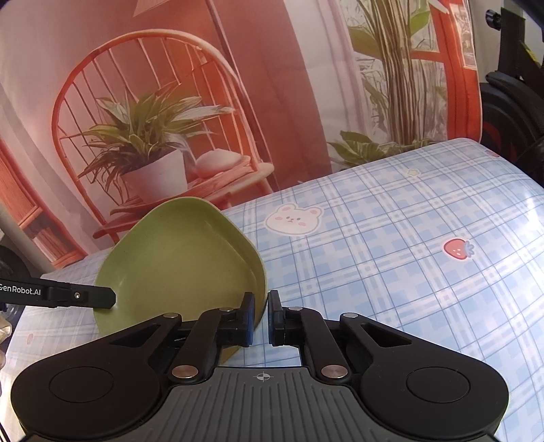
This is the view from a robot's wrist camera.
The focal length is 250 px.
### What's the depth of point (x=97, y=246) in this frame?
About 56.6 centimeters

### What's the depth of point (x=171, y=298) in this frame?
About 19.3 centimeters

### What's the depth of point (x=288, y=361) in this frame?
About 16.7 centimeters

